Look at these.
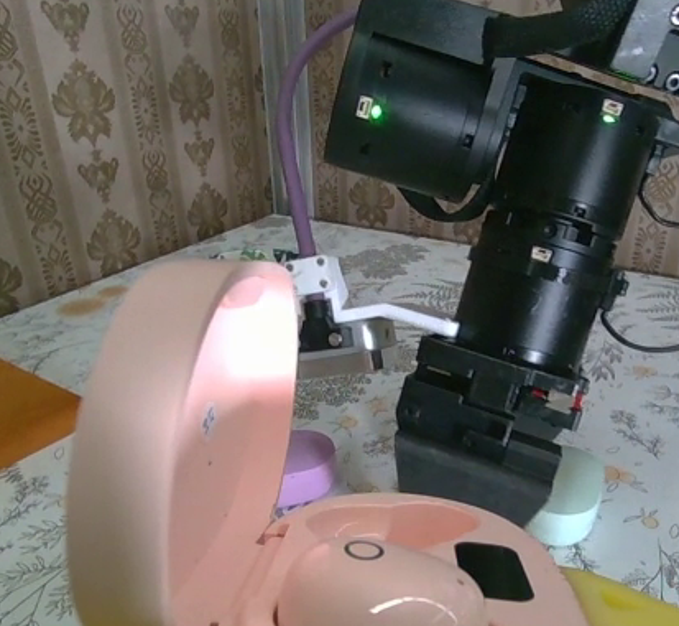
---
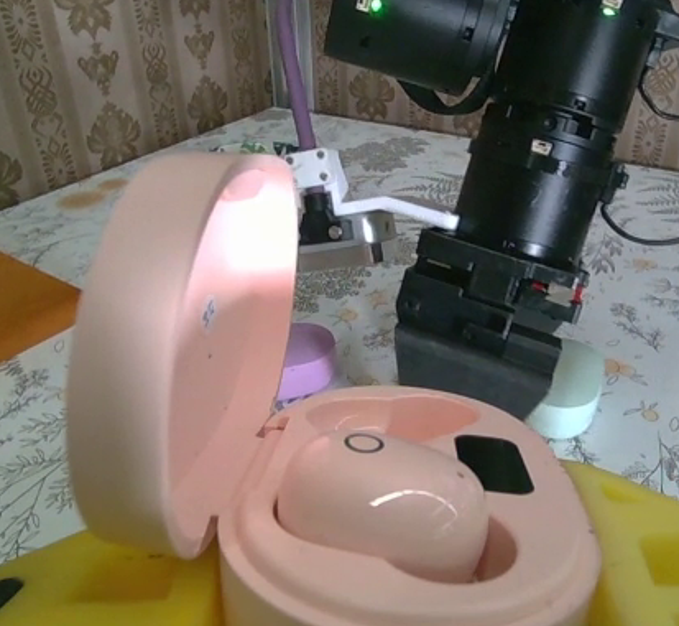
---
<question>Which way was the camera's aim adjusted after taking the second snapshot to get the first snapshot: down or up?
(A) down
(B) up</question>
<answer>B</answer>
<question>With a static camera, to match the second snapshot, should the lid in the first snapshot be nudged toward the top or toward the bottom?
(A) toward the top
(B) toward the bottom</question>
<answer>A</answer>
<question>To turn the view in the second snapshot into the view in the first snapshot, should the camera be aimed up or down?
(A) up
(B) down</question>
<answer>A</answer>
